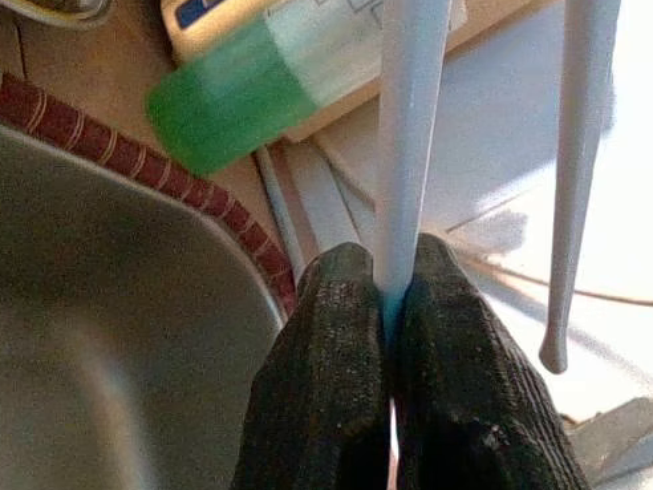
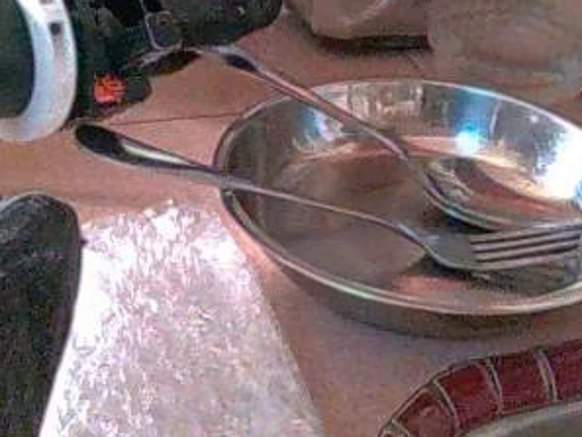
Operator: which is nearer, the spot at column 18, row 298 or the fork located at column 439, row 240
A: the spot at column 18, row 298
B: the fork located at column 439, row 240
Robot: A
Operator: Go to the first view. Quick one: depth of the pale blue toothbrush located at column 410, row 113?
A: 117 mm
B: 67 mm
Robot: B
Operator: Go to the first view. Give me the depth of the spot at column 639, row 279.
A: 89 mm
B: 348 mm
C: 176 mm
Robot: B
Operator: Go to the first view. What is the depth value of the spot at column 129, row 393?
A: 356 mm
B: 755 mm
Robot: A
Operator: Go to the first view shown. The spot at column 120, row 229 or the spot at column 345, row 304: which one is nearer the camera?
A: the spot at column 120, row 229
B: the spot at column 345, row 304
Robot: B
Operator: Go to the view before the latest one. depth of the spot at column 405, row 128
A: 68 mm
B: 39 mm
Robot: A
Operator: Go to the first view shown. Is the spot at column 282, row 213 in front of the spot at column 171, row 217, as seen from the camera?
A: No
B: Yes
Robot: A
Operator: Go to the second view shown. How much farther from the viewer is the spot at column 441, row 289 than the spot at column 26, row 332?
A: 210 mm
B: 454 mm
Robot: A
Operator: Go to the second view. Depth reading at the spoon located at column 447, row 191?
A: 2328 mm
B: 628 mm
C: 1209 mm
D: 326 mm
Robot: D
